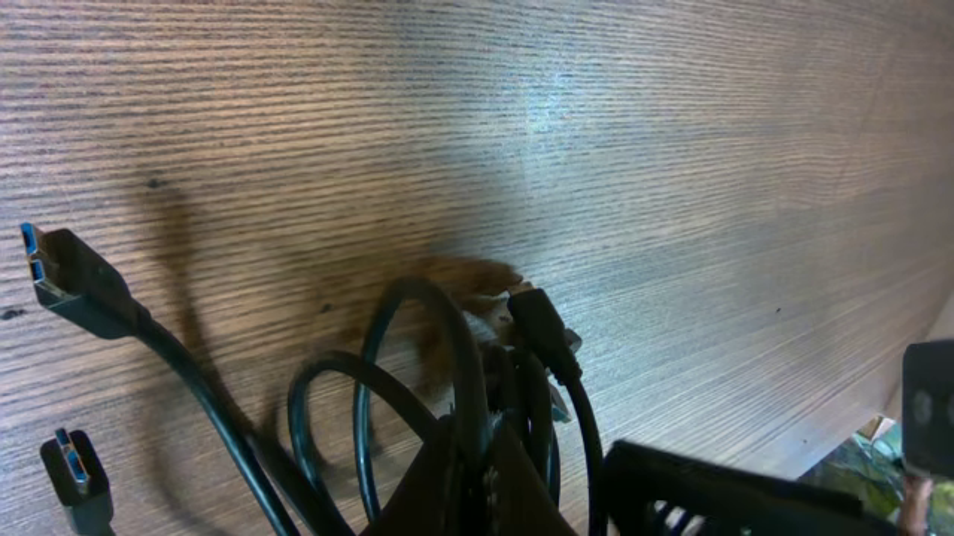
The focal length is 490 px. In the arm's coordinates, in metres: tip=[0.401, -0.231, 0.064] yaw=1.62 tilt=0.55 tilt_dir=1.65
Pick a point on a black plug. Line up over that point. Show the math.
Black plug: pixel (70, 460)
Where the gripper would land: (348, 286)
Offset right in the image ≈ -0.078 m
Offset up in the image ≈ -0.028 m
Image right, in the arm's axes = (cos(yaw), sin(yaw)) = (cos(1.62), sin(1.62)) = (-0.049, 0.999)
Image up, in the arm's axes = (-sin(yaw), cos(yaw)) = (-0.999, -0.049)
Move = offset right × image right + offset up × image up = -0.078 × (-0.049, 0.999) + (-0.028) × (-0.999, -0.049) = (0.032, -0.077) m
Goal = tip + move = (0.401, -0.231) + (0.032, -0.077) = (0.433, -0.308) m
Length of the move = √(0.032² + (-0.077)²) = 0.083 m
Lined up to begin with (within 0.02 m)? 0.083 ≥ 0.02, so no
